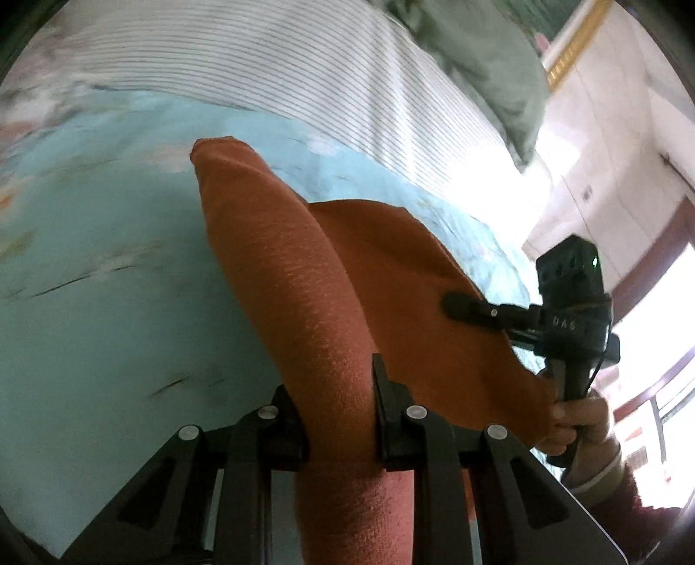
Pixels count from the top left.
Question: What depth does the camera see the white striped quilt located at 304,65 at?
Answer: 295 mm

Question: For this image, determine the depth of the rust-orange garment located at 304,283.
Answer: 95 mm

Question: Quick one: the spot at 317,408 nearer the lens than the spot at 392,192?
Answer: yes

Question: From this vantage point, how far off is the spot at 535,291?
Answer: 604 mm

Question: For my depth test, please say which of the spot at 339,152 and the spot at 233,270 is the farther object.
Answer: the spot at 339,152

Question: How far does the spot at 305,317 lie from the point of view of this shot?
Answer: 88 mm

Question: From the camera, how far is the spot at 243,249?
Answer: 100 mm

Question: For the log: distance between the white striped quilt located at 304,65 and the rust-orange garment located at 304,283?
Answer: 395 mm

